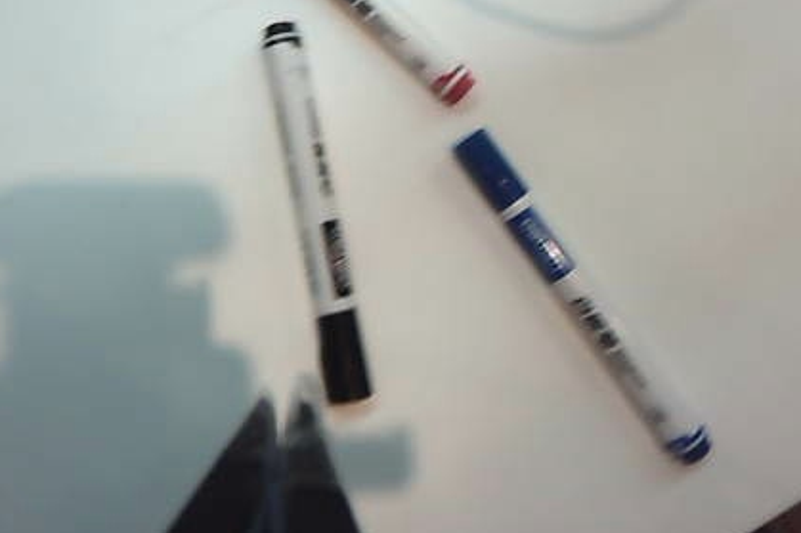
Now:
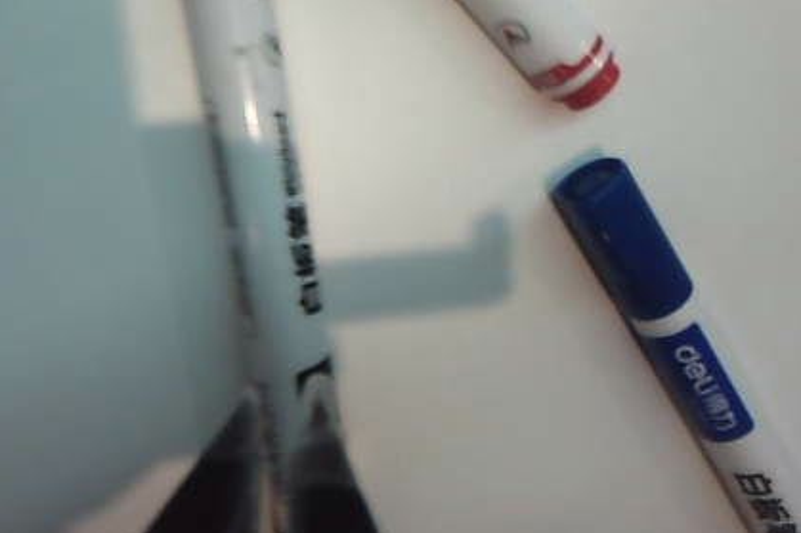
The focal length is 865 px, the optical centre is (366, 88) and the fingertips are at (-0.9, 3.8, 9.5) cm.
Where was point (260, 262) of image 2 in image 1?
[302, 170]
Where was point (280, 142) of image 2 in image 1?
[309, 112]
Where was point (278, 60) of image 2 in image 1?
[306, 76]
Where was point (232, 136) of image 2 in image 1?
[287, 111]
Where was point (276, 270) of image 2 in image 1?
[310, 173]
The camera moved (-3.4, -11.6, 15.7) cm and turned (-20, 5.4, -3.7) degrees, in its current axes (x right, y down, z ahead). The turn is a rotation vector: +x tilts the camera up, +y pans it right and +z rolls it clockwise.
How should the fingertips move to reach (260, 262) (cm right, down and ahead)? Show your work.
In image 1: (302, 170)
Lens distortion: small
Corrected for the turn = (302, 170) rotated by (20, -5.4, 3.7) degrees = (220, -145)
Parallax in y = -145 - 262 = -407 px
Pixels from centre = -145 - 88 = -233 px
Depth = (focal length * move down - pixels from centre * move ahead) / parallax = (865 * (-11.6) - (-233) * 15.7) / (-407) = (-10034 - (-3658.1)) / (-407) = -6375.9 / (-407) = 15.7 cm
Right of the camera = (x - centre x) * depth / focal length = (260 - 366) * 15.7 / 865 = -1.9 cm
Down from the camera = (y - centre y) * depth / focal length = (262 - 88) * 15.7 / 865 = 3.2 cm
From the fingertips = (right, down, depth) - fingertips = (-1.9, 3.2, 15.7) - (-0.9, 3.8, 9.5) = (-1.0, -0.6, 6.2) cm
Would closing now pinch that exact spot? no
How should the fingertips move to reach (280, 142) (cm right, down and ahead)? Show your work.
In image 1: (309, 112)
Lens distortion: small
Corrected for the turn = (309, 112) rotated by (20, -5.4, 3.7) degrees = (229, -208)
Parallax in y = -208 - 142 = -350 px
Pixels from centre = -208 - 88 = -296 px
Depth = (focal length * move down - pixels from centre * move ahead) / parallax = (865 * (-11.6) - (-296) * 15.7) / (-350) = (-10034 - (-4647.2)) / (-350) = -5386.8 / (-350) = 15.4 cm
Right of the camera = (x - centre x) * depth / focal length = (280 - 366) * 15.4 / 865 = -1.5 cm
Down from the camera = (y - centre y) * depth / focal length = (142 - 88) * 15.4 / 865 = 1.0 cm
From the fingertips = (right, down, depth) - fingertips = (-1.5, 1.0, 15.4) - (-0.9, 3.8, 9.5) = (-0.6, -2.8, 5.9) cm
Would closing now pinch that exact spot? no
